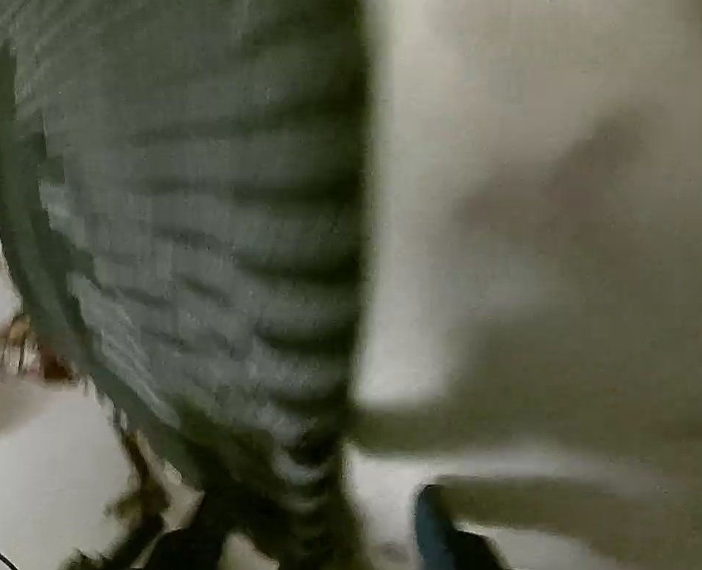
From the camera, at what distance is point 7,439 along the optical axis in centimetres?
209.4

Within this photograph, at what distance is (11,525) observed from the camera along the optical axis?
2062 mm

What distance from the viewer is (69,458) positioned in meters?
2.531

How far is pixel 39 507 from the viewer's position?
228.5 centimetres

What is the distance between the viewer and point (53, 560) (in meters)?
2.361

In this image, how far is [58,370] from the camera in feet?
6.477

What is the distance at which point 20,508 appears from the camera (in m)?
2.145
